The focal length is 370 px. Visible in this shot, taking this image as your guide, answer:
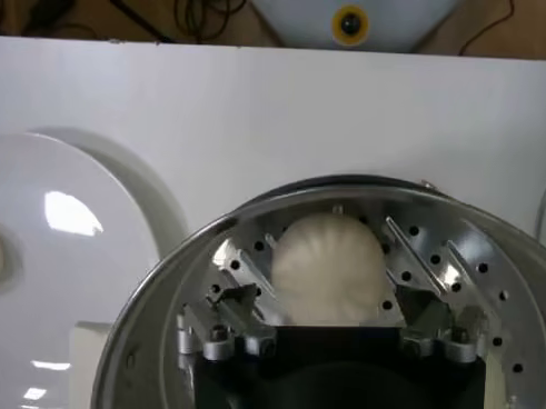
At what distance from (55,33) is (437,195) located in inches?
52.40

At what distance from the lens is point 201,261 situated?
261 mm

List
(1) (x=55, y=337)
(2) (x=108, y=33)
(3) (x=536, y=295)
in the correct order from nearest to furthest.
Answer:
(3) (x=536, y=295) < (1) (x=55, y=337) < (2) (x=108, y=33)

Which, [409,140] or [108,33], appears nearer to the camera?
[409,140]

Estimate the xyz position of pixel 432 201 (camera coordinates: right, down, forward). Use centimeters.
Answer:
(7.7, -0.1, 16.9)

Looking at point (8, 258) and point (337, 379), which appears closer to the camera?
point (337, 379)

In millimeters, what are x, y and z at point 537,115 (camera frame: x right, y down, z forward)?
(274, -93, 349)

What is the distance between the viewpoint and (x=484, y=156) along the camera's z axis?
36.1 centimetres

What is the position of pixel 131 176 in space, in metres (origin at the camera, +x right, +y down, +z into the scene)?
(-0.157, -0.032, 0.427)

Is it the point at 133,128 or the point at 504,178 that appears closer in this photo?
the point at 504,178

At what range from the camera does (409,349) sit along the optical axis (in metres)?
0.15

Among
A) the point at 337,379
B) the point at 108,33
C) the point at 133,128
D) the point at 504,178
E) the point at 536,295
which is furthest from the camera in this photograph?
the point at 108,33

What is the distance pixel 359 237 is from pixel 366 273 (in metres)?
0.02

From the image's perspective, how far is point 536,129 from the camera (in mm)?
351

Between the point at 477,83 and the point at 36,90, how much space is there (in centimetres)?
48.0

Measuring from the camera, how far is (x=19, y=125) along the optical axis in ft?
1.45

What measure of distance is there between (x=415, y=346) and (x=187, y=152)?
32.8 cm

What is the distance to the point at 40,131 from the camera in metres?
0.44

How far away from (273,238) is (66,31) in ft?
3.99

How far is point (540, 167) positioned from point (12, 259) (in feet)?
1.98

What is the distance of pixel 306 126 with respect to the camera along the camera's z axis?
0.39m

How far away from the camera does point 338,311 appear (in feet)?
0.69

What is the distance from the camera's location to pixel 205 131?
406 mm
